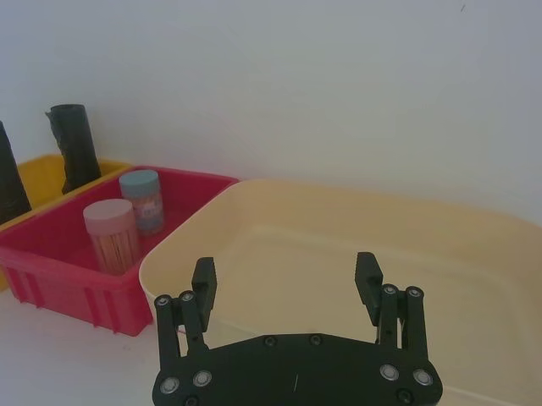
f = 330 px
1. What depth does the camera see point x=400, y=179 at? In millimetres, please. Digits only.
400
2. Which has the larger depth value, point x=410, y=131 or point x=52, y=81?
point x=52, y=81
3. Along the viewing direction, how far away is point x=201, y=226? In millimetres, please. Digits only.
357
